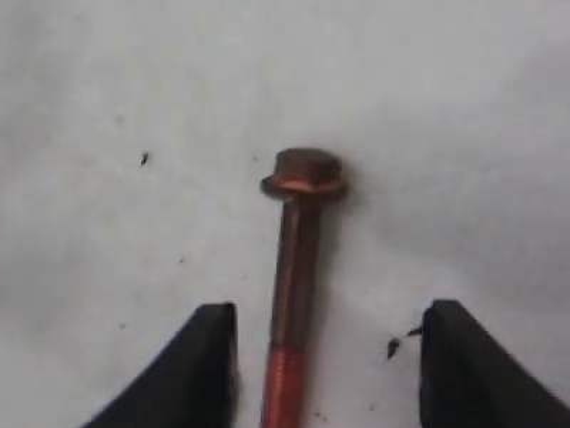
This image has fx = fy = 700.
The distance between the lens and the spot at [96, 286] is 0.190m.
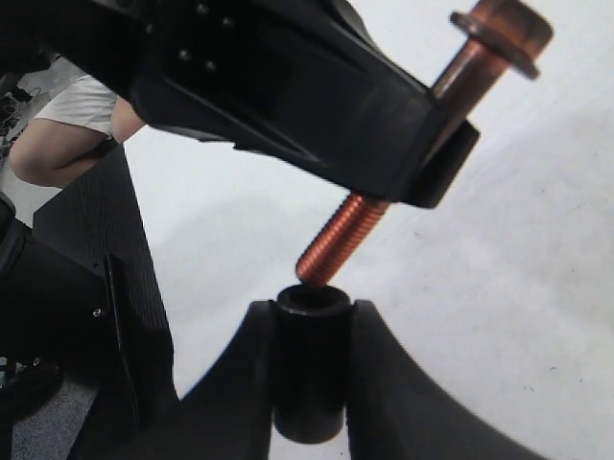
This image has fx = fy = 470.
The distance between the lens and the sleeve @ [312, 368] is 0.103m.
